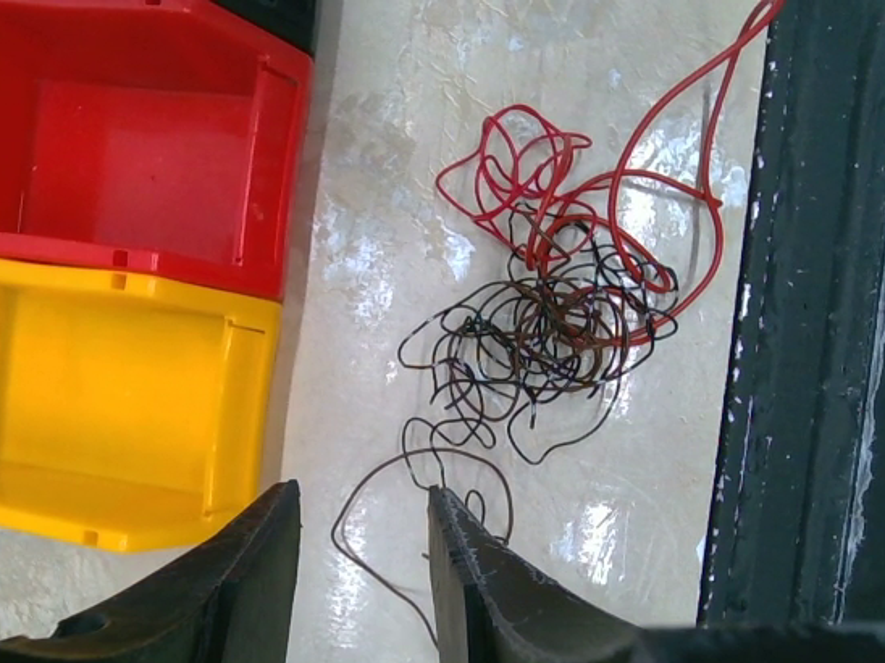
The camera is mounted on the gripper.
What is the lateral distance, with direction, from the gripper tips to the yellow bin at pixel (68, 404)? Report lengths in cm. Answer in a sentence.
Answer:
Measured left/right from the fingertips, the yellow bin at pixel (68, 404) sits 17.7 centimetres left.
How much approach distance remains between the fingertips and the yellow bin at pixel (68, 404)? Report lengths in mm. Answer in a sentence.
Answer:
Along the tool axis, the yellow bin at pixel (68, 404) sits beyond the tool tip by 152 millimetres.
